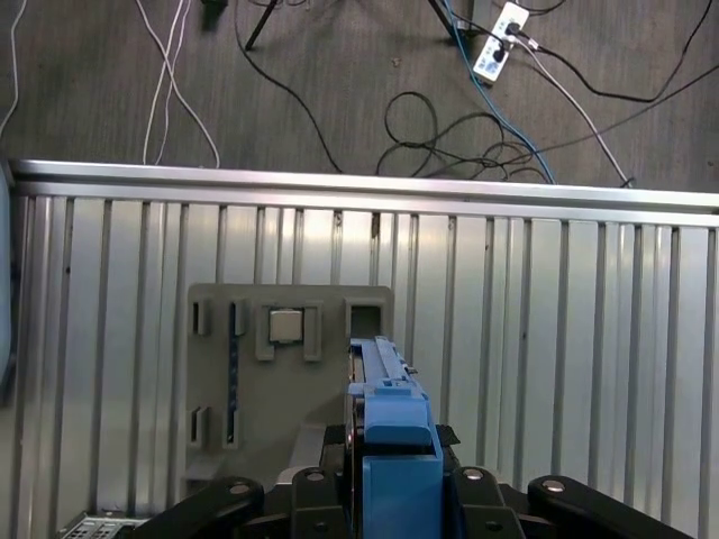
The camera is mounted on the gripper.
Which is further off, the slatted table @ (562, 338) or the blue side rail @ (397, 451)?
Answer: the slatted table
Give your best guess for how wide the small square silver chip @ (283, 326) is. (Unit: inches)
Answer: 1.2 in
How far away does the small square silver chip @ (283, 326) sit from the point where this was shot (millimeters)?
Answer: 444 mm
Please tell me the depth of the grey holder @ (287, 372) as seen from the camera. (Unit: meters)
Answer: 0.452 m
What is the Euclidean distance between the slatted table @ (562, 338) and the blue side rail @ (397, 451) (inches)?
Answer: 15.8 in
